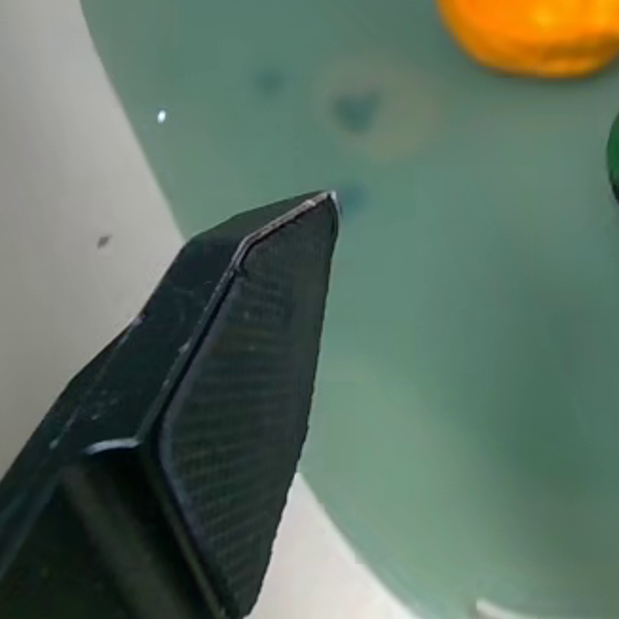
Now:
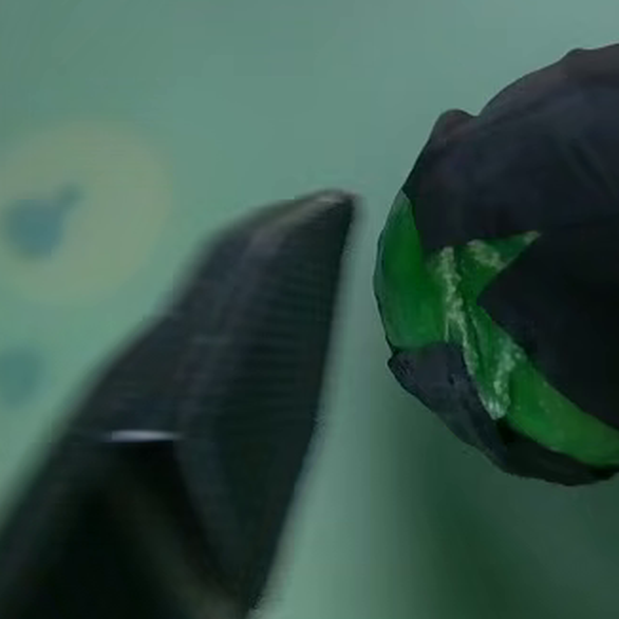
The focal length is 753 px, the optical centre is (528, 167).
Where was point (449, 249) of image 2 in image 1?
out of view
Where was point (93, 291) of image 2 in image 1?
[393, 154]
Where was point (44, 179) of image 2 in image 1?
[355, 83]
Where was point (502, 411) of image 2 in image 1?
out of view
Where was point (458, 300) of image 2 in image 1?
out of view
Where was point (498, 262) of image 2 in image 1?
out of view
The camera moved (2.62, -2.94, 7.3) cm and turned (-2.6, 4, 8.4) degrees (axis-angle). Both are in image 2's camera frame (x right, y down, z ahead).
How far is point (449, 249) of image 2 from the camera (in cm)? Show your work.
In image 1: out of view, so can't triangulate
Depth ≈ 8.1 cm
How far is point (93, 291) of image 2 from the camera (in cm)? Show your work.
In image 1: (393, 154)
Lens distortion: small
Corrected for the turn = (393, 154) rotated by (2.6, -4, -8.4) degrees = (335, 144)
Shift in x = 335 − 93 = 242 px
Pixels from centre = 335 − 528 = -193 px
Depth = (focal length × move right − pixels from centre × move ahead) / shift = (753 × 2.62 − (-193) × 7.3) / 242 = (1972.86 − (-1408.9)) / 242 = 3381.76 / 242 = 14.0 cm
